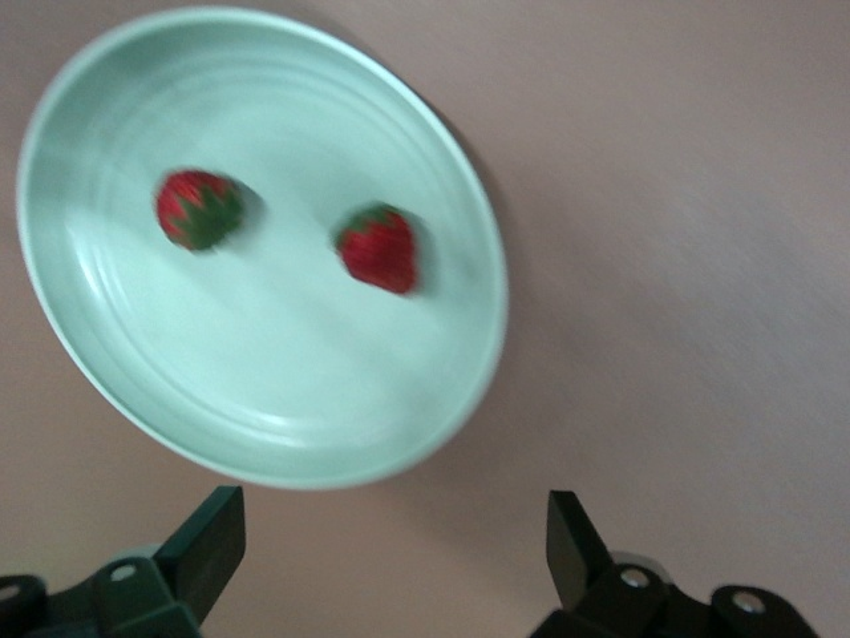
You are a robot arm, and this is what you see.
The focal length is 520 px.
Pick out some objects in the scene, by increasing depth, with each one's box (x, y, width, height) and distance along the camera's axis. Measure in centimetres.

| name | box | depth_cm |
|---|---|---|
| red strawberry | [335, 203, 82, 91] | 18.9 |
| red strawberry | [155, 170, 89, 81] | 18.9 |
| light green plate | [19, 8, 488, 481] | 24.7 |

